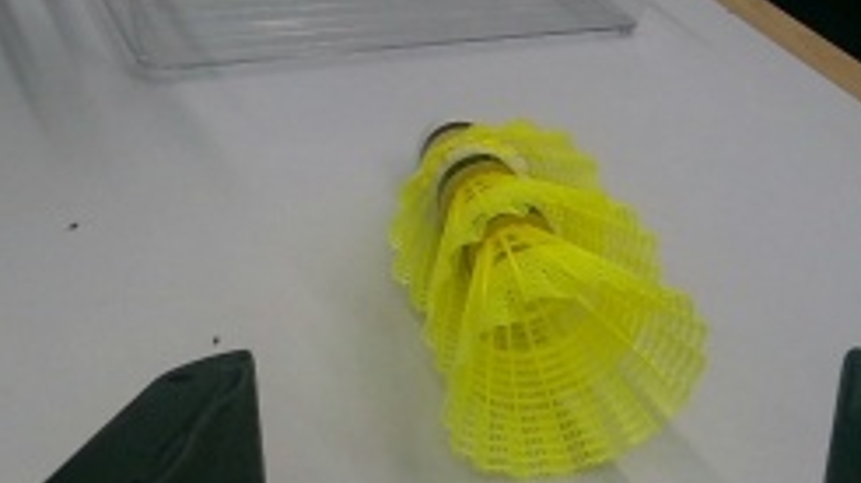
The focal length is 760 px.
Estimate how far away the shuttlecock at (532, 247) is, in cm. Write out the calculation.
Real span ≈ 9.9 cm
Edges: (494, 129), (603, 461)
Span in pixels = √((603 − 494)² + (461 − 129)²) = 349 px
Distance from the camera = focal length × real span ÷ span in pixels = 760 × 9.9 ÷ 349 = 21.6 cm
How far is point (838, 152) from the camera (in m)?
0.36
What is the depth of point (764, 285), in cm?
27.6
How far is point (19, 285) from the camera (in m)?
0.20
